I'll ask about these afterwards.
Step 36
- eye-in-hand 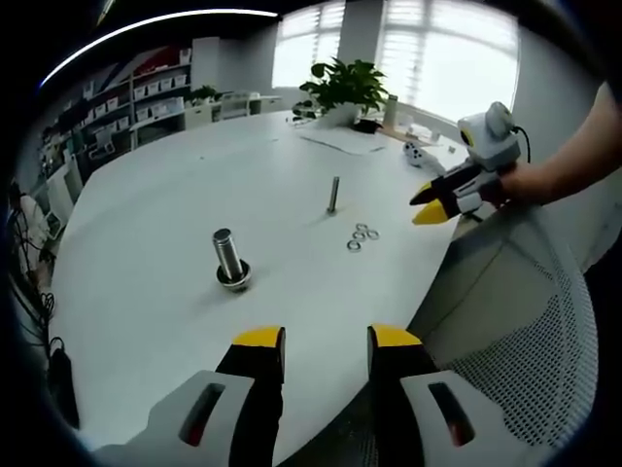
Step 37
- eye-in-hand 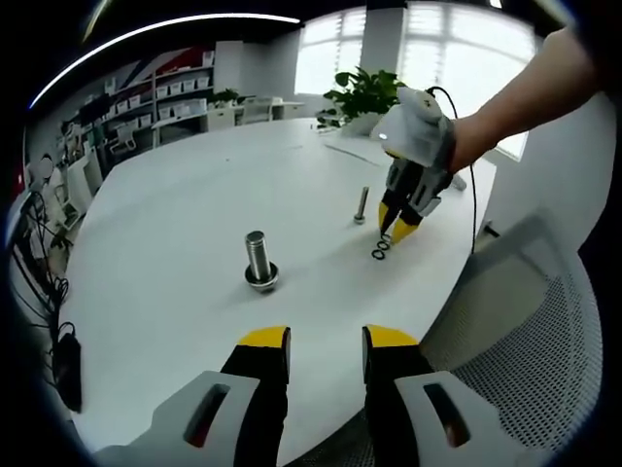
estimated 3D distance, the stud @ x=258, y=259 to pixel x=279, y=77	5182 mm
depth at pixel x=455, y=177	523 mm
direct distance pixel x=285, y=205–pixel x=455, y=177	520 mm
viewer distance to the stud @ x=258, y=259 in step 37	189 mm
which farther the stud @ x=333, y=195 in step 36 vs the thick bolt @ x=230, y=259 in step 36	the stud
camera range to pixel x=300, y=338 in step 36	172 mm
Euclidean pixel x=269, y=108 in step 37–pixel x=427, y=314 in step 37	3333 mm
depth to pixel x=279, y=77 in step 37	3663 mm
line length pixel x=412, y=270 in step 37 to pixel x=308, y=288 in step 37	140 mm
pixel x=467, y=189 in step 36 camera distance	203 mm
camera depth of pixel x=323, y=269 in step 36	236 mm
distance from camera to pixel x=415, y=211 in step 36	360 mm
